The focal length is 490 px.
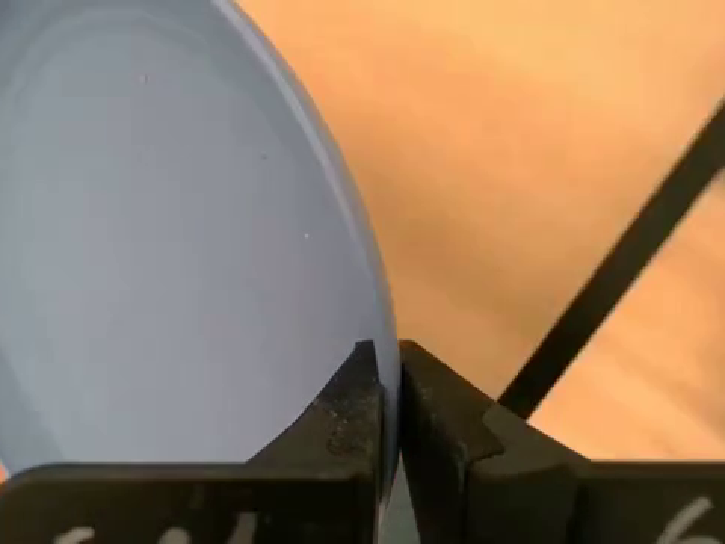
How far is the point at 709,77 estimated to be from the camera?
315mm

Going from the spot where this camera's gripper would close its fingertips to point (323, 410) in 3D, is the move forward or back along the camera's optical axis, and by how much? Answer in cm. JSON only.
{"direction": "back", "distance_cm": 3.7}

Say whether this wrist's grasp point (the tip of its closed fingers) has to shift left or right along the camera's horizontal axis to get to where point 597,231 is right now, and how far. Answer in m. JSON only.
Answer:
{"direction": "right", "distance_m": 0.148}

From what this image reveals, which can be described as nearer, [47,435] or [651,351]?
[47,435]

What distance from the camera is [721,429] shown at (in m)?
0.302

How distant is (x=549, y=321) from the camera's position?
33.4cm

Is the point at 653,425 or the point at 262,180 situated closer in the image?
the point at 262,180

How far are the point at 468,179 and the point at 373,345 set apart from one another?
0.275 metres

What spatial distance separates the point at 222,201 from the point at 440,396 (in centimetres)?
8.0

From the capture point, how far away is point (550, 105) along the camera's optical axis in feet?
1.122

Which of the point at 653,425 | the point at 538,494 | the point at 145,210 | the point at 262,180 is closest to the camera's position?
the point at 538,494

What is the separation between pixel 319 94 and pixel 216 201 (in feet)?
0.951

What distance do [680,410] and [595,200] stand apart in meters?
0.142

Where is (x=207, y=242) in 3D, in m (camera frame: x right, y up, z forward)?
(-0.043, 0.008, 0.136)

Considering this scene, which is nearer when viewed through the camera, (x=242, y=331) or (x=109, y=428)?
(x=242, y=331)

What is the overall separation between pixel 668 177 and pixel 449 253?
14.6 cm

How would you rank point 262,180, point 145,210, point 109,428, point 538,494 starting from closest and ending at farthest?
point 538,494 → point 262,180 → point 145,210 → point 109,428

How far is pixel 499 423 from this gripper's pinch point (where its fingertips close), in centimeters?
4.2

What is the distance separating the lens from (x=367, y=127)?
1.241ft

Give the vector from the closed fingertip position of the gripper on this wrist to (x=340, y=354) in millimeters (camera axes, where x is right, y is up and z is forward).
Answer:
(-12, -1, 10)

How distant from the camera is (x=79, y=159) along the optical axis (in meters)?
0.148

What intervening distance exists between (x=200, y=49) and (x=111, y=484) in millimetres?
108

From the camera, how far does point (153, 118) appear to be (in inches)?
5.10

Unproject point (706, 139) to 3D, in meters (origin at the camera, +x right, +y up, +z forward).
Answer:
(0.216, 0.083, 0.314)

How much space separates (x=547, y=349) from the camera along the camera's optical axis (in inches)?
13.09

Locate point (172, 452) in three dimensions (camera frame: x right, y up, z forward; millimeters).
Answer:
(-62, -59, 157)

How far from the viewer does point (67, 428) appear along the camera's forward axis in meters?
0.173
